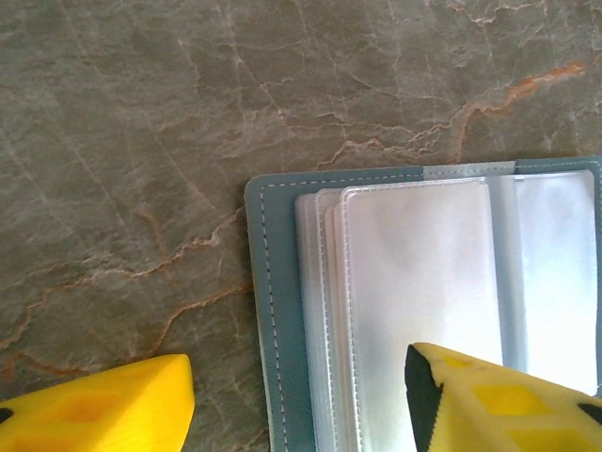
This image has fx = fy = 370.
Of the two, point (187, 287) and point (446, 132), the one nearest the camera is point (187, 287).
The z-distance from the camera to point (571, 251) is 14.3 centimetres.
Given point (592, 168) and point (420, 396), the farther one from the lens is point (592, 168).
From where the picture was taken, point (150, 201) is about 8.9 centimetres away.
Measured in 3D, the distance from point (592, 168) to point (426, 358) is 13.0 centimetres.
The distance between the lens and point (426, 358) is 7.9 centimetres.
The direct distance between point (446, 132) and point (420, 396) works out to 8.8 centimetres.
